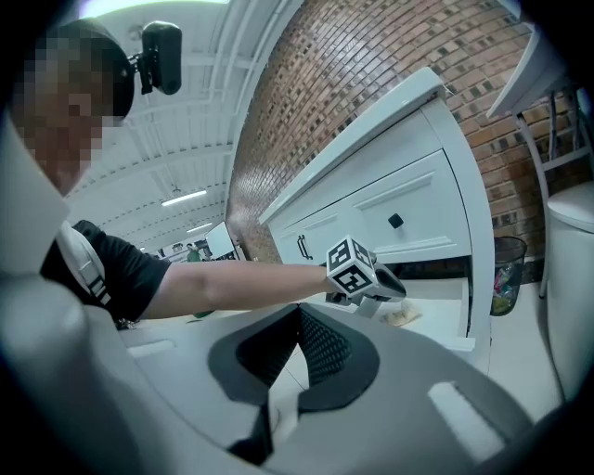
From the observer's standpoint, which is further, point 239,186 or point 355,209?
point 239,186

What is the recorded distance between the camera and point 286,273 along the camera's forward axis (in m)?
0.276

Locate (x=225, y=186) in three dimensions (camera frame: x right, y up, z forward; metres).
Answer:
(-2.219, 1.515, 3.849)

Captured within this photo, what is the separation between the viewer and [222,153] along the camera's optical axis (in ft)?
8.407

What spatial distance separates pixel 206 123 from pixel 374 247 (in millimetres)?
3127

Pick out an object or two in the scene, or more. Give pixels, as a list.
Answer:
- dark bin (506, 263)

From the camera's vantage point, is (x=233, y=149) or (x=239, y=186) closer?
(x=233, y=149)

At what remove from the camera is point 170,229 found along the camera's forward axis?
401.0 cm

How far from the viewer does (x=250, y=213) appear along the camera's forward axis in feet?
9.457

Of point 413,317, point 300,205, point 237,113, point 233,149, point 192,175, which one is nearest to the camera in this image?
point 413,317

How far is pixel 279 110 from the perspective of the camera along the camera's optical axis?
110.7 cm

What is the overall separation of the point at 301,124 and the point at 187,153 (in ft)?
8.997

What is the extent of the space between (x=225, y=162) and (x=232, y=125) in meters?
1.102

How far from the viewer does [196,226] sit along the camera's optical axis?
15.325 feet

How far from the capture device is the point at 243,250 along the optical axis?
16.384 feet

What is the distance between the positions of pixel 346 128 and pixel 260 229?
251.8 centimetres

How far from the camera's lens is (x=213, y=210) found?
4499 millimetres

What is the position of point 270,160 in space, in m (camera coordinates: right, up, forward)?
(-0.333, 0.903, 1.557)
